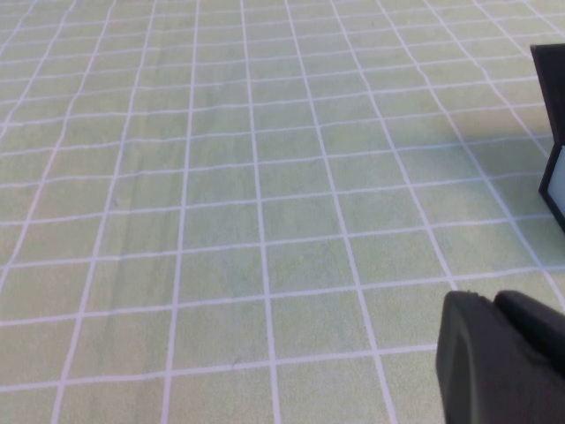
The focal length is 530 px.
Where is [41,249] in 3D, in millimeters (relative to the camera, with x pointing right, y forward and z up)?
(-139, 315, -18)

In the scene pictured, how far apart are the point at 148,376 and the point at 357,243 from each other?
0.439ft

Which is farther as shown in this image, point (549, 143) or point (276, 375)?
point (549, 143)

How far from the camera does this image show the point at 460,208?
12.68 inches

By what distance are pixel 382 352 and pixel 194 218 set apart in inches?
5.56

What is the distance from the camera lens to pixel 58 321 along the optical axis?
0.28m

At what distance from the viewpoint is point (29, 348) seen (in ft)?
0.87

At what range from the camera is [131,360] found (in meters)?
0.26

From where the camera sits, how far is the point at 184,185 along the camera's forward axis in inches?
13.88

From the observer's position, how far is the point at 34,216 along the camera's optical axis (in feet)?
1.10

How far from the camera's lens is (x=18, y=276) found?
30.0cm

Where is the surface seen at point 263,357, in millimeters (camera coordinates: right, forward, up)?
(-7, 253, -65)

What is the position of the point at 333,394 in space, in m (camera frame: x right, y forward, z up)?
(0.024, 0.237, -0.078)

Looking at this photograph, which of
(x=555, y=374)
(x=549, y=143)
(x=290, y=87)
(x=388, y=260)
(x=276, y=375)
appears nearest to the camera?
(x=555, y=374)

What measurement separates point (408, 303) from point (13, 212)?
248 mm

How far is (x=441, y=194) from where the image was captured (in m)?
0.33

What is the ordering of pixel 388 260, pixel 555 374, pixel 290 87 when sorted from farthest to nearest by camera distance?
pixel 290 87 > pixel 388 260 > pixel 555 374

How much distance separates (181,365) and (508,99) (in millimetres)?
313

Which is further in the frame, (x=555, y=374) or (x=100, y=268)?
(x=100, y=268)

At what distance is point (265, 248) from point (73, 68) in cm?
29.6

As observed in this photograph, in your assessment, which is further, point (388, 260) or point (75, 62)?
point (75, 62)

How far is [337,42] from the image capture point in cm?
49.6
